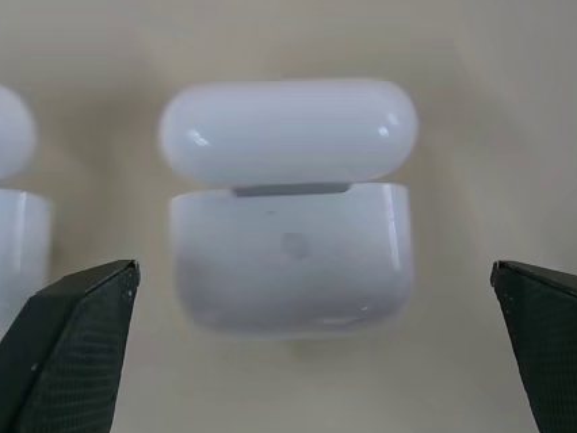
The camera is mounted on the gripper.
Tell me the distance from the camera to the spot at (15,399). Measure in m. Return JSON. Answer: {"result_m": 0.057}
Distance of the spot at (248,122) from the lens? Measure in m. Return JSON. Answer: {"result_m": 0.089}
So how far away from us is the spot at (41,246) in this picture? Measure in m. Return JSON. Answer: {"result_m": 0.101}
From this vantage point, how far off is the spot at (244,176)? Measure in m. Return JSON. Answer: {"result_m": 0.092}
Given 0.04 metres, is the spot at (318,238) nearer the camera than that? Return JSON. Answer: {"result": false}
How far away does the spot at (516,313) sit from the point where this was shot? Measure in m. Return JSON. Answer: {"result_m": 0.093}
